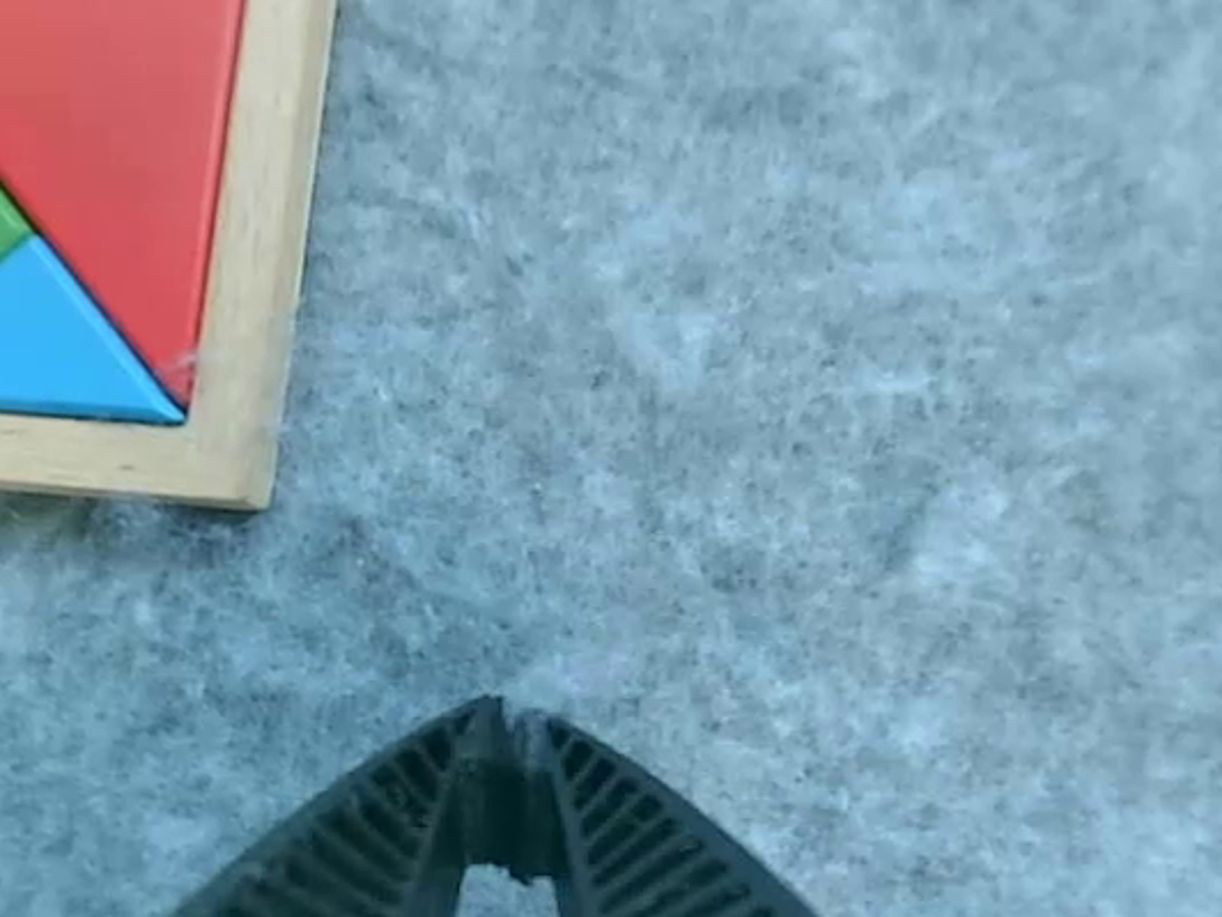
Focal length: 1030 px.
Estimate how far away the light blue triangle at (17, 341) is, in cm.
14.1
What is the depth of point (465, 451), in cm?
14.0
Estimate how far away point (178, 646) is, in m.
0.139
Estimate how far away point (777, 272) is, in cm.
14.0
